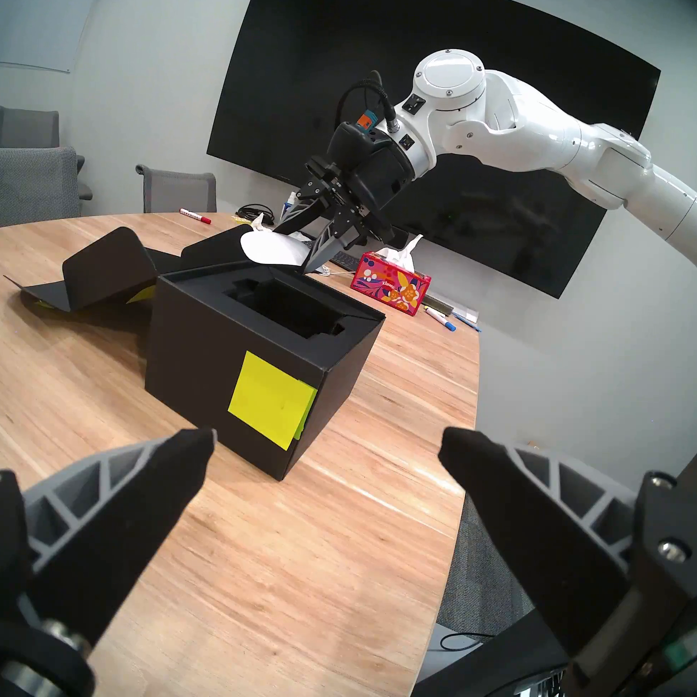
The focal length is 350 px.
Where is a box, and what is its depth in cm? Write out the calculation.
Location: (402, 288)
Opposite edges: (357, 268), (422, 297)
Span in pixels = sqrt((422 - 357)^2 + (297 - 268)^2) = 71 px
Physical span ≈ 22.5 cm
Distance = focal length * physical span / span in pixels = 350 * 22.5 / 71 = 110.9 cm
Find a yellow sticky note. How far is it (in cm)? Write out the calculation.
Location: (272, 401)
Opposite edges: (236, 383), (304, 421)
Span in pixels = sqrt((304 - 236)^2 + (421 - 383)^2) = 78 px
Physical span ≈ 8.3 cm
Distance = focal length * physical span / span in pixels = 350 * 8.3 / 78 = 37.2 cm
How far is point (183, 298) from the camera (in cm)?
34.8
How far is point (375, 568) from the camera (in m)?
0.32
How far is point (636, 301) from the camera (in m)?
1.23
